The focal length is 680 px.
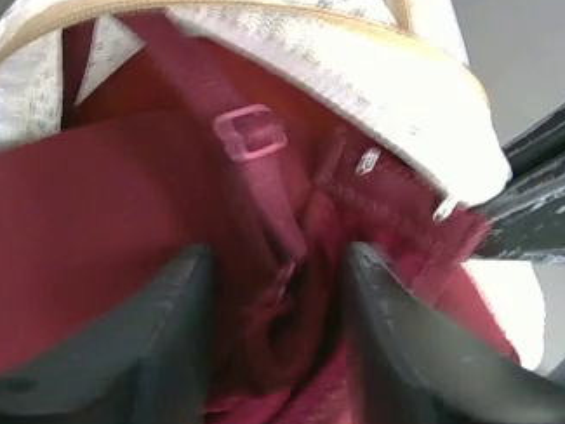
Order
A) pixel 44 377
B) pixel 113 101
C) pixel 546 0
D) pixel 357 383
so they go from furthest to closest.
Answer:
1. pixel 546 0
2. pixel 113 101
3. pixel 357 383
4. pixel 44 377

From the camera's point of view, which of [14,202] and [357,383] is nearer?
[357,383]

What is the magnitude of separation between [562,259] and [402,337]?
81 millimetres

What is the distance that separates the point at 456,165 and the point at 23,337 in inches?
4.19

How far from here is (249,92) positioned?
0.499 feet

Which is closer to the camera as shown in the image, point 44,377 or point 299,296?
point 44,377

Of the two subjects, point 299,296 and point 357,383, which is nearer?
point 357,383

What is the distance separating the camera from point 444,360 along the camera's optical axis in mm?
85

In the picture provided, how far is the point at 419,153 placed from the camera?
0.137 m

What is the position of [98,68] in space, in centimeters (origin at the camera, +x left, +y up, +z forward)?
(4.7, 3.6, 16.9)

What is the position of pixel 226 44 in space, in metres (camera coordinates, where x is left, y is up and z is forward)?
(0.012, 0.036, 0.144)

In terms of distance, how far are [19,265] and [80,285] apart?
1.6 centimetres

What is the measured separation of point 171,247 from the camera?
160mm

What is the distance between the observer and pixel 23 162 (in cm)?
16.7

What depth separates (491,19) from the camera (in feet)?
1.037

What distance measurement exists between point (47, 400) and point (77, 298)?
9.5cm

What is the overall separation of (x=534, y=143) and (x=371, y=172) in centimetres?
3.6

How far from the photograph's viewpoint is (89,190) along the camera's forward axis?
6.40 inches

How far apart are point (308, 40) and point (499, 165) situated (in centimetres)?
4.8

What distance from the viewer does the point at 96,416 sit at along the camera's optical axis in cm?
6.3

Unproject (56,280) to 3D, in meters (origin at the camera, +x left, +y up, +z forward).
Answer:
(0.053, -0.016, 0.160)

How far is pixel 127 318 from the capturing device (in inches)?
3.98

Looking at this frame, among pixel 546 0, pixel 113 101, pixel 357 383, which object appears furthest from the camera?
pixel 546 0
